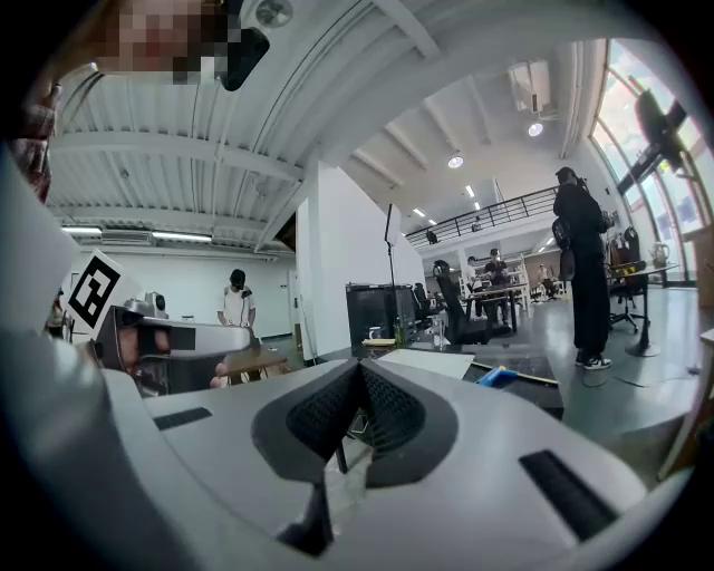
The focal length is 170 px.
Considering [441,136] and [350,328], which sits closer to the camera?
[350,328]

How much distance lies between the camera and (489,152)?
441.8cm

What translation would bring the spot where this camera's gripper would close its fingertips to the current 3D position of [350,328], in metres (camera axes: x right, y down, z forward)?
(-0.089, 0.462, 1.671)

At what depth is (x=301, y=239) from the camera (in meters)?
2.348

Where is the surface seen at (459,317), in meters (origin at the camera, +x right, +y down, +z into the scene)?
(0.893, 0.331, 1.379)

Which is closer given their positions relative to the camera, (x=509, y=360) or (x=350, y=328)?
(x=509, y=360)

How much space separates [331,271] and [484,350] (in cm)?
125.4

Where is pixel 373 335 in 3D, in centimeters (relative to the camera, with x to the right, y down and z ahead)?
(9.1, 37.3, 112.0)

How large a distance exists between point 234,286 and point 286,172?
1.564m

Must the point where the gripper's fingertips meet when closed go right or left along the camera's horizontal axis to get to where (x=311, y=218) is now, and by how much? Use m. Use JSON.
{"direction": "left", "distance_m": 0.471}

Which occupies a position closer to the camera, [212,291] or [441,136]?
[212,291]

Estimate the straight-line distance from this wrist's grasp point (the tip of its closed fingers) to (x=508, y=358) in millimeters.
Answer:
736

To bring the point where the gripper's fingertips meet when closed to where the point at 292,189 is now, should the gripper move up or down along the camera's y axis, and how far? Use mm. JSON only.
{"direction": "up", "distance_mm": 1276}

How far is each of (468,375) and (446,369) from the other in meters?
0.097

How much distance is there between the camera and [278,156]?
1.687 m

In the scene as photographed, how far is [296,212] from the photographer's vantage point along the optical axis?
2.536 metres

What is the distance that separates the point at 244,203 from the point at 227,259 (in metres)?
2.026

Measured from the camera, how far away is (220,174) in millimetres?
1661

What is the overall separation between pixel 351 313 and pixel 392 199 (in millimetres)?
6771

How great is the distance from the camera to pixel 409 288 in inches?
109.91

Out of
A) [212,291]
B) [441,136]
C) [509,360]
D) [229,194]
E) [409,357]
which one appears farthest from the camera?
[441,136]

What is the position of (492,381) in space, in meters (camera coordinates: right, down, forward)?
(0.386, 0.295, 0.373)

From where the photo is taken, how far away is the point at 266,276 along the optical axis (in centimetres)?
425.5

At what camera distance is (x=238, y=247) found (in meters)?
3.831

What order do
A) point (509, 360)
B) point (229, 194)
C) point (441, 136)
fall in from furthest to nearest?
point (441, 136) → point (229, 194) → point (509, 360)

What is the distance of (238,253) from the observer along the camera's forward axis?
3.759 meters

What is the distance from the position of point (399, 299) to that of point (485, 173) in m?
6.435
